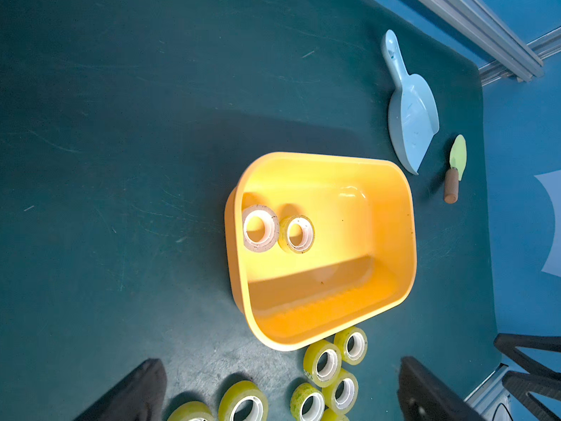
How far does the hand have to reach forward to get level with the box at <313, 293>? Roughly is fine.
Still 7 inches.
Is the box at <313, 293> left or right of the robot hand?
Going by the photo, right.
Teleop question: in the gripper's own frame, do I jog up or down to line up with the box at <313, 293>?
You'd move down.
